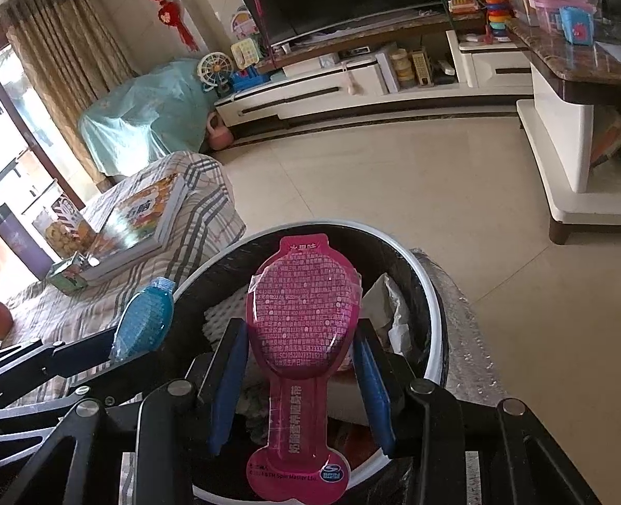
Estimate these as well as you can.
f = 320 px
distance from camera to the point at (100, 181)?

Approximately 210.9 centimeters

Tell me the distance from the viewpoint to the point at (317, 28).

Approximately 141.3 centimeters

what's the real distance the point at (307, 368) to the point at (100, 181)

Approximately 267.0 centimeters

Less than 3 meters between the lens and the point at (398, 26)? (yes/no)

Yes

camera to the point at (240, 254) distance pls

Approximately 25.6 centimeters

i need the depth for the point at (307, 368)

Approximately 10.4 centimeters

